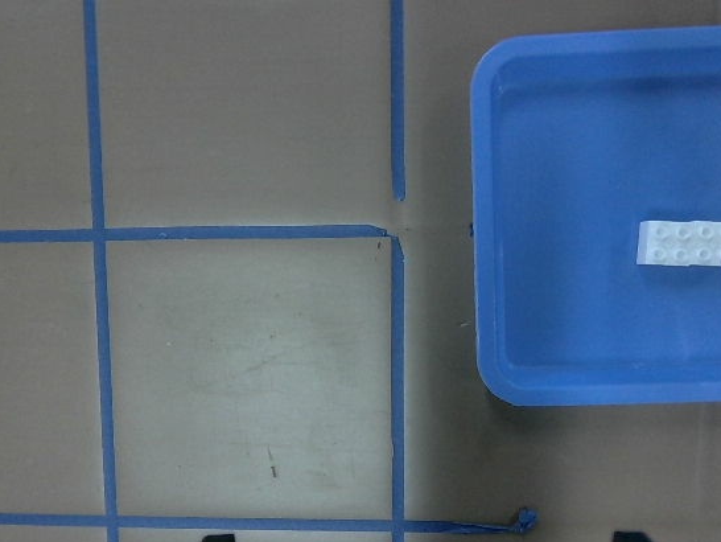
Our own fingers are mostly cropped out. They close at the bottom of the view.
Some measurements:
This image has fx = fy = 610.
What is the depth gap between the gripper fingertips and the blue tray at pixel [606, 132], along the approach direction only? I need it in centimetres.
32.2

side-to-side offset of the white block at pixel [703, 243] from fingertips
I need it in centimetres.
22.2 to the right

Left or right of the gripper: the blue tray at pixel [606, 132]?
right

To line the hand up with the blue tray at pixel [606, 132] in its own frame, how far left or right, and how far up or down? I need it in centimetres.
15.6 to the right; 16.3 up

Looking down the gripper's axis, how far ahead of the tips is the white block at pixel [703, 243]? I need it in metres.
0.301

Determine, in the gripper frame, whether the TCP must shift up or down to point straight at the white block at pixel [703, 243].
up

